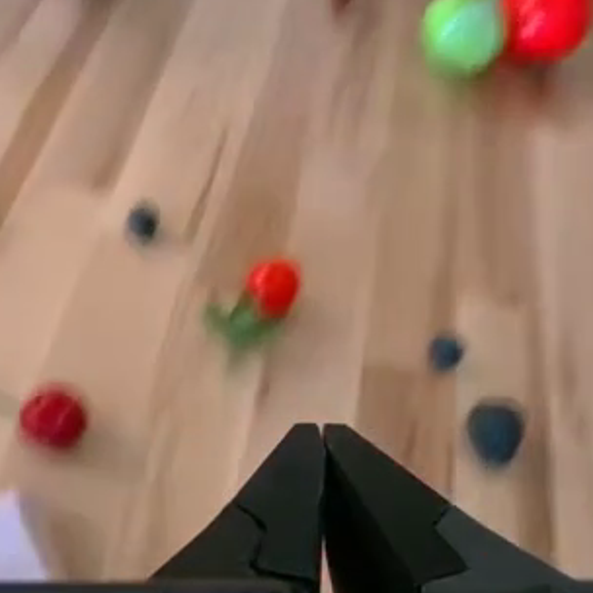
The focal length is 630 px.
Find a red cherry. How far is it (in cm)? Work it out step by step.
Location: (49, 418)
Edges: (28, 401), (81, 437)
Size in the image = √((81 - 28)² + (437 - 401)²) = 64 px
Actual size ≈ 2.4 cm
Distance from the camera = focal length × actual size / size in the image = 630 × 2.4 / 64 = 23.6 cm
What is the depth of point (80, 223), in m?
0.31
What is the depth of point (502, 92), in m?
0.40
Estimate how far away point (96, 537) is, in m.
0.23
